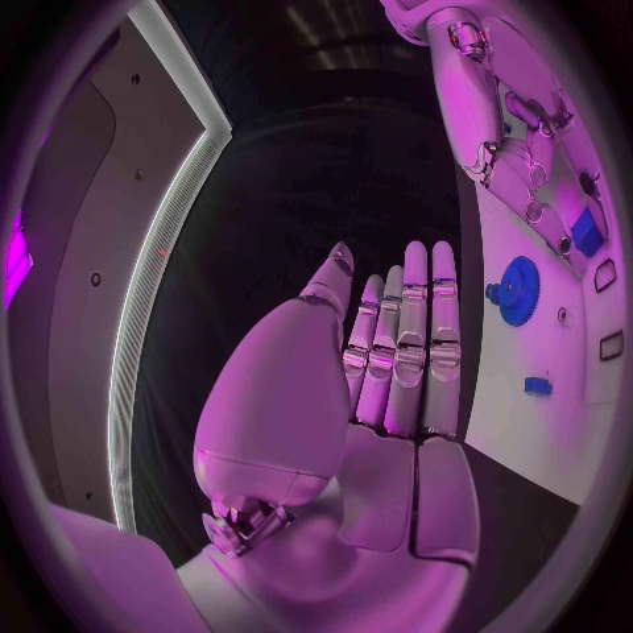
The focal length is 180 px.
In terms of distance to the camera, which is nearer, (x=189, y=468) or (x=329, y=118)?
(x=189, y=468)

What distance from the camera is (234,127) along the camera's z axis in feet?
3.831

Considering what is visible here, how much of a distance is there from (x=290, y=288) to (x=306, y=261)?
0.293 ft

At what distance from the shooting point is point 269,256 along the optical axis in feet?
2.142

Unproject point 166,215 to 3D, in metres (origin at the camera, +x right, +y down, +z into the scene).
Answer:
(-1.036, -0.548, 0.877)

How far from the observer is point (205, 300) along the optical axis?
0.712 m

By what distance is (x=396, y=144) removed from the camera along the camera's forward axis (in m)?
0.590

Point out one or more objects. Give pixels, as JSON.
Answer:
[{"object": "blue gear", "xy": [517, 280]}]

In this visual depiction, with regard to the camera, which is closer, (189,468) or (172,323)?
(189,468)

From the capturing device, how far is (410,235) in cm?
50.4

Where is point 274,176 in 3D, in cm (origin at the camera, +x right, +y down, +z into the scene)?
(-22.1, -55.6, 77.0)

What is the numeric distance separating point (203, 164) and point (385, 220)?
4.556 ft

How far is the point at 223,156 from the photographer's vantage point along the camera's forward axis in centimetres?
107.7

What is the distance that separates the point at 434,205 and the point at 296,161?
0.642 meters

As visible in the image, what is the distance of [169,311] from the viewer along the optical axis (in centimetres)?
79.3

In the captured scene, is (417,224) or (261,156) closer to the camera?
(417,224)

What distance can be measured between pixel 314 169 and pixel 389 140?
0.353 m

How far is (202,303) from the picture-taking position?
2.337ft
